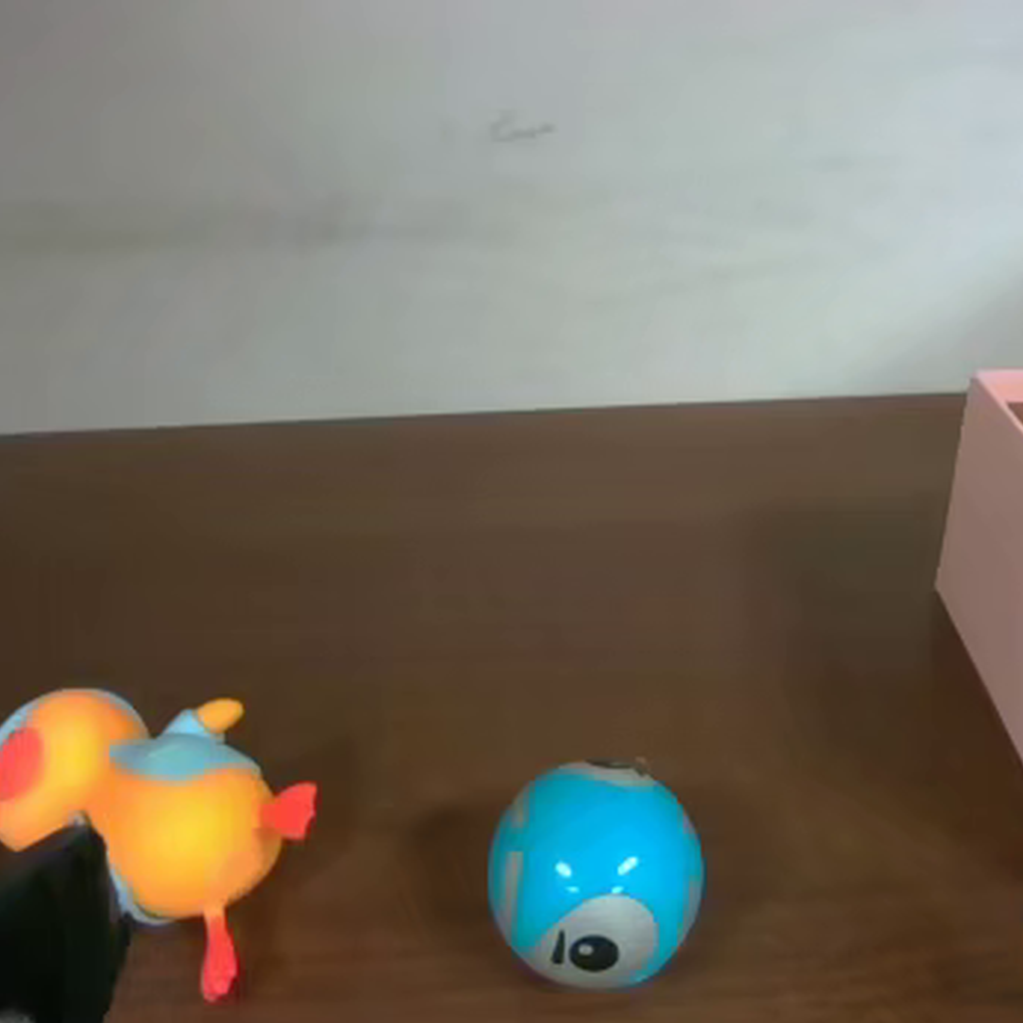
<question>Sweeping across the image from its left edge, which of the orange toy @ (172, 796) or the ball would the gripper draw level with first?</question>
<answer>the orange toy</answer>
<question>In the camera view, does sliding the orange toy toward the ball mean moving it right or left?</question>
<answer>right</answer>
